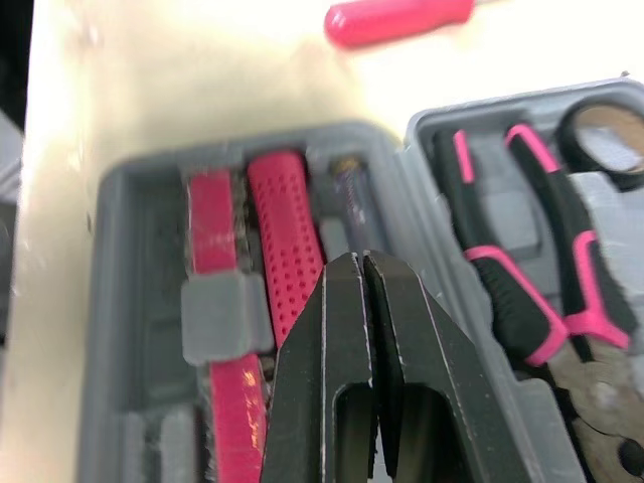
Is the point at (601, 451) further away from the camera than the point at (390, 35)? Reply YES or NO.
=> NO
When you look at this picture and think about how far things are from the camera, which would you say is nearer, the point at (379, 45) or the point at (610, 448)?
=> the point at (610, 448)
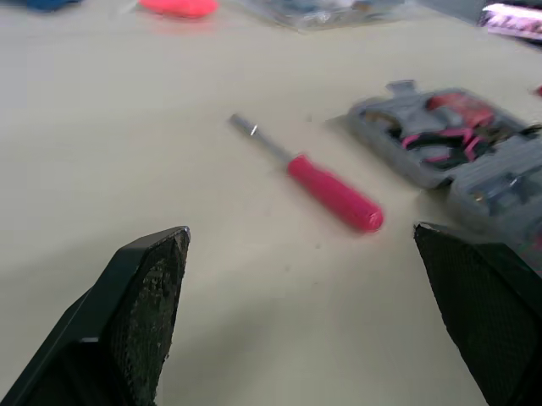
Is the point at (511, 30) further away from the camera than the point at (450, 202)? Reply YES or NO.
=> YES
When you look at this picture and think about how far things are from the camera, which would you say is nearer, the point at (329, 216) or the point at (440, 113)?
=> the point at (329, 216)
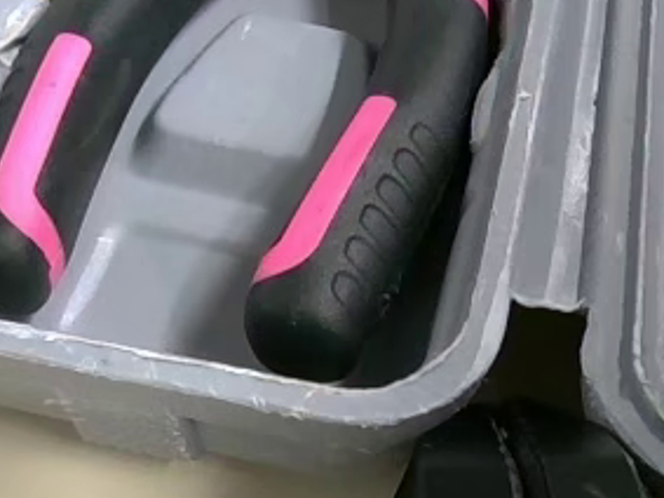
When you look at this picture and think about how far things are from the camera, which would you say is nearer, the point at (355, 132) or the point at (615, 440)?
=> the point at (615, 440)
